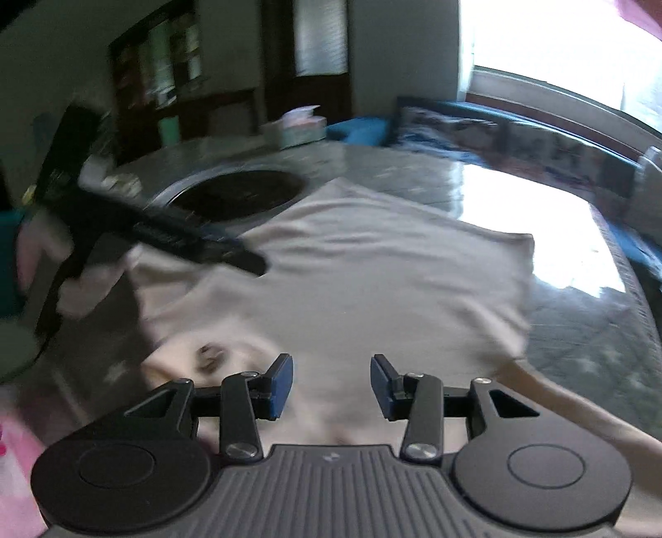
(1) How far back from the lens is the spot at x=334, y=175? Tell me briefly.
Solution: Estimated at 46.8 cm.
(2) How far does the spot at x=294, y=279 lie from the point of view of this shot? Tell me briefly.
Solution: It's about 25.3 cm away.
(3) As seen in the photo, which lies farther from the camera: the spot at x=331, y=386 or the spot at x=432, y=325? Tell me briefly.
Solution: Looks like the spot at x=432, y=325.
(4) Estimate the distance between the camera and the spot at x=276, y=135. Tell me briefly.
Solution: It's about 60.7 cm away.
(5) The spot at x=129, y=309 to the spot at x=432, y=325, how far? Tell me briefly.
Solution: Close to 25.2 cm.
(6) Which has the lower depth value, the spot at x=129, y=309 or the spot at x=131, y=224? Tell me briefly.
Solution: The spot at x=131, y=224.
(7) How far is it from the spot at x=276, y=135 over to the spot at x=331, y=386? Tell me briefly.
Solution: Looks like 59.7 cm.
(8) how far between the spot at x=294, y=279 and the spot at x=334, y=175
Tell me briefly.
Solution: approx 27.8 cm
